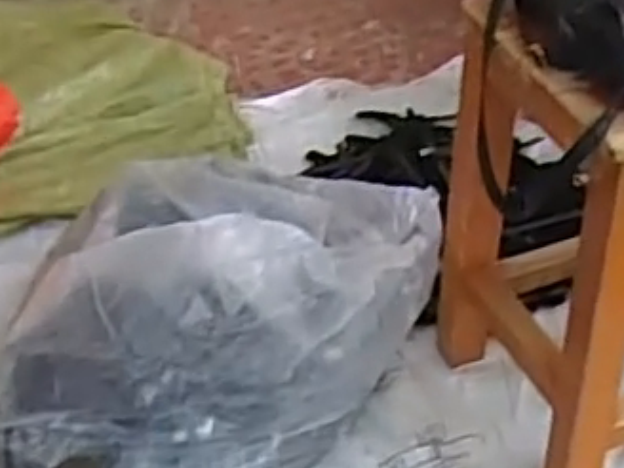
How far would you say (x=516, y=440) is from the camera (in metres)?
0.980

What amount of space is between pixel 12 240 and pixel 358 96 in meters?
0.464

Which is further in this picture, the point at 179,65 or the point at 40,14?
the point at 40,14

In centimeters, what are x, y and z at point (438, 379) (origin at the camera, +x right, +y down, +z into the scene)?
(12.1, 13.9, 103.0)

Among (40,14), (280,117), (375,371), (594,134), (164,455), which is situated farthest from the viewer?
(40,14)

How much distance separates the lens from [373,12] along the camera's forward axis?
1568 millimetres

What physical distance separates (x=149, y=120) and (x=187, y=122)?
0.145 ft

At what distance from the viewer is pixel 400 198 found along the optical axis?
106.5 centimetres

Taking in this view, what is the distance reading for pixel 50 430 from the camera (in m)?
0.872

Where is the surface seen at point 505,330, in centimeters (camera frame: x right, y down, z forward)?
(16.5, 8.2, 92.0)

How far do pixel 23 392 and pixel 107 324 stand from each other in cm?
9.4

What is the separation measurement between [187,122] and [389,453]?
1.732 ft

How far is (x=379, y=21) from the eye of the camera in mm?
1549

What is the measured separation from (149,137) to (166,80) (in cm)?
12.2

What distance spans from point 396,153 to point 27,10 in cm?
67.8

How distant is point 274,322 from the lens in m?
0.878

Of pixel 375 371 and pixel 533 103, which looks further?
pixel 375 371

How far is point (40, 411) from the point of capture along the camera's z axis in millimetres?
878

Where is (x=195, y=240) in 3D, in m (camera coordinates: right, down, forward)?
(-0.091, 0.005, 0.853)

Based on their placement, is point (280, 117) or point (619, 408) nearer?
point (619, 408)

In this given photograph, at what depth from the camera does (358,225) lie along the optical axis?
103.8 cm

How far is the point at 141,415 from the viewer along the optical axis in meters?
0.855

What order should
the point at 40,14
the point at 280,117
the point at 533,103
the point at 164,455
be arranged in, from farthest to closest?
the point at 40,14
the point at 280,117
the point at 164,455
the point at 533,103
